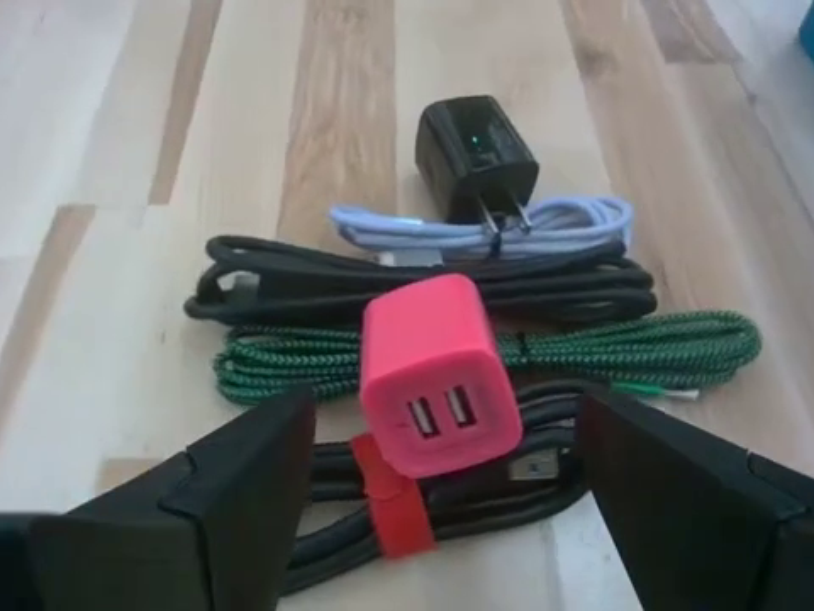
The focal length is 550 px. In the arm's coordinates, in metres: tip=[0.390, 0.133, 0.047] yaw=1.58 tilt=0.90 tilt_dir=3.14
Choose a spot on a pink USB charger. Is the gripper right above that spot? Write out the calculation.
Pink USB charger: at (440, 391)
Going straight down, the gripper lands at: (442, 433)
Offset right in the image ≈ -0.001 m
Offset up in the image ≈ 0.007 m
Image right, in the arm's axes = (cos(yaw), sin(yaw)) = (cos(1.58), sin(1.58)) = (-0.009, 1.000)
Image up, in the arm's axes = (-sin(yaw), cos(yaw)) = (-1.000, -0.009)
Move = offset right × image right + offset up × image up = -0.001 × (-0.009, 1.000) + 0.007 × (-1.000, -0.009) = (-0.007, -0.001) m
Goal = tip + move = (0.390, 0.133) + (-0.007, -0.001) = (0.383, 0.132) m
Distance to move = √((-0.007)² + (-0.001)²) = 0.007 m
Lined up (within 0.02 m)? 0.007 < 0.02, so yes
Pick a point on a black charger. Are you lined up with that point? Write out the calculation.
Black charger: at (477, 155)
Going straight down, the gripper lands at: (442, 433)
Offset right in the image ≈ 0.018 m
Offset up in the image ≈ 0.103 m
Image right, in the arm's axes = (cos(yaw), sin(yaw)) = (cos(1.58), sin(1.58)) = (-0.009, 1.000)
Image up, in the arm's axes = (-sin(yaw), cos(yaw)) = (-1.000, -0.009)
Move = offset right × image right + offset up × image up = 0.018 × (-0.009, 1.000) + 0.103 × (-1.000, -0.009) = (-0.103, 0.017) m
Goal = tip + move = (0.390, 0.133) + (-0.103, 0.017) = (0.287, 0.150) m
Distance to move = √((-0.103)² + 0.017²) = 0.104 m
Lined up (within 0.02 m)? 0.104 ≥ 0.02, so no
